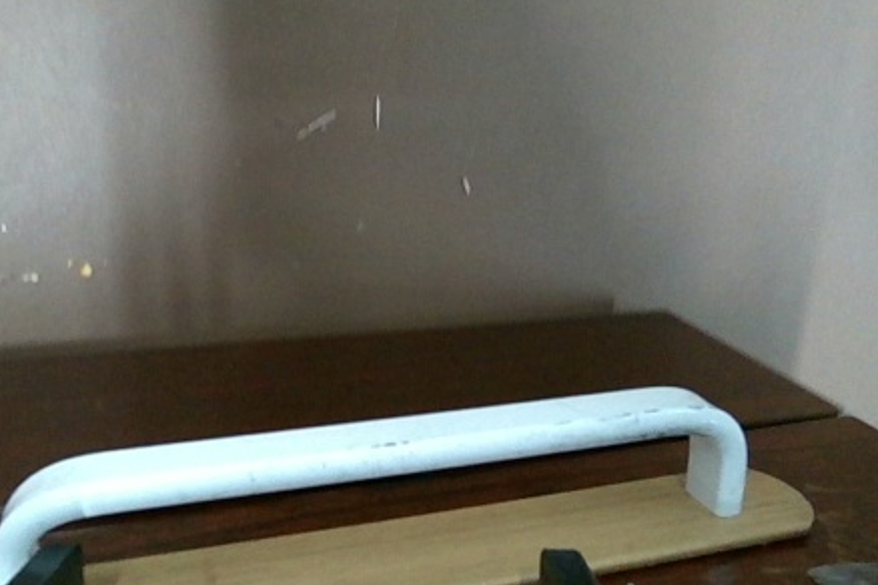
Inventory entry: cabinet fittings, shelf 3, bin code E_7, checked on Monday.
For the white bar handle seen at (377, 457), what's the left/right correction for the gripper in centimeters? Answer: Right 1.4 cm.
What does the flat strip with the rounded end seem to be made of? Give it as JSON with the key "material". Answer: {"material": "wood"}
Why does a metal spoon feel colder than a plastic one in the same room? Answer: Metal conducts heat away from your hand faster than plastic does, so it feels colder.
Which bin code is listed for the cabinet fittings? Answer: The cabinet fittings are listed under bin code E_7.
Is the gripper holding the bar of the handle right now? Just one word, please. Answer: No
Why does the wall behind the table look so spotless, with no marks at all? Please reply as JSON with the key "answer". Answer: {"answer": "The wall isn't spotless; it has several scuffs and pale marks on it."}
